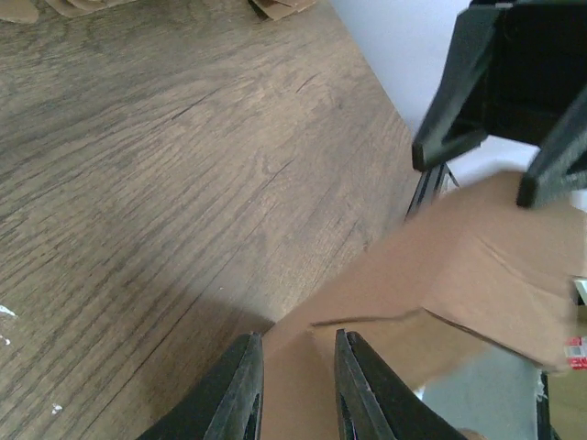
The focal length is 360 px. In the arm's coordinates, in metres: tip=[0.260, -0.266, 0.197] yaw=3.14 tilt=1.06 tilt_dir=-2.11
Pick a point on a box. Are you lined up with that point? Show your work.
Box: pixel (473, 275)
Spot straight below the gripper: (96, 369)
Gap right in the picture ≈ 0.053 m
Gap up in the picture ≈ 0.025 m
Picture right, in the arm's axes = (cos(yaw), sin(yaw)) = (cos(3.14), sin(3.14)) = (-1.000, 0.002)
Picture up, in the arm's axes = (-sin(yaw), cos(yaw)) = (-0.002, -1.000)
Move = gap right × picture right + gap up × picture up = 0.053 × (-1.000, 0.002) + 0.025 × (-0.002, -1.000) = (-0.053, -0.025) m
New position = tip + move = (0.260, -0.266) + (-0.053, -0.025) = (0.207, -0.291) m
Distance to move = √((-0.053)² + (-0.025)²) = 0.059 m
Lined up (within 0.02 m)? 0.059 ≥ 0.02, so no
